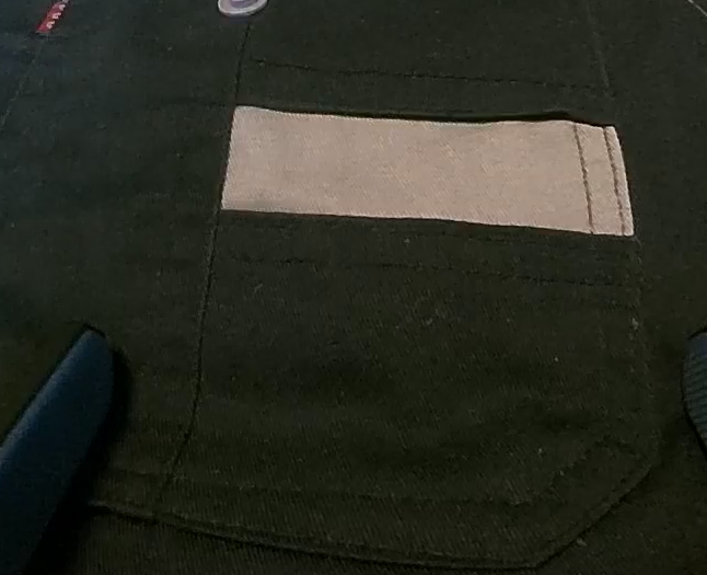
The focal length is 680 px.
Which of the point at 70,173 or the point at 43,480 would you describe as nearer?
the point at 43,480

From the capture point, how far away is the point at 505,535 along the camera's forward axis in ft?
0.29

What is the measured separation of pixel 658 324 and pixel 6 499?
9.7 centimetres

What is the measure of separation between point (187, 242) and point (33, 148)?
4.2 cm

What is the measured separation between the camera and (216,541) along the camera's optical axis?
0.09 metres

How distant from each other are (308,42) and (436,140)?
0.04 m

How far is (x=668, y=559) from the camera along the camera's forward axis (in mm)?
85

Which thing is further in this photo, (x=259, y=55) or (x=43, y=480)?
(x=259, y=55)

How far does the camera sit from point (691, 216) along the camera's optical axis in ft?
0.36

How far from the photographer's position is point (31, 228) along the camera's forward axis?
11.5cm

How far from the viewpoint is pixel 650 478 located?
0.09 metres

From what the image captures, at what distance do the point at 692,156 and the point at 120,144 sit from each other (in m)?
0.11

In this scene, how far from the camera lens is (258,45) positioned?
13.3 centimetres

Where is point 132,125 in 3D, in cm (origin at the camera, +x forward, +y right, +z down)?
(12.6, -4.4, -3.0)

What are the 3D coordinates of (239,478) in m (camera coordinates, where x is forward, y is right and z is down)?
(0.095, -0.017, 0.028)

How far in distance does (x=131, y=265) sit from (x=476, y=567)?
72 mm

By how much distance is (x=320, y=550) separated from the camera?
89 millimetres

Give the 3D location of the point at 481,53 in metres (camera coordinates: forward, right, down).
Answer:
(0.128, 0.026, -0.046)

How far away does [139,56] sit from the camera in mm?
134

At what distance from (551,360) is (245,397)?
1.83 inches

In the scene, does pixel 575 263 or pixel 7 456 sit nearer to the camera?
pixel 7 456
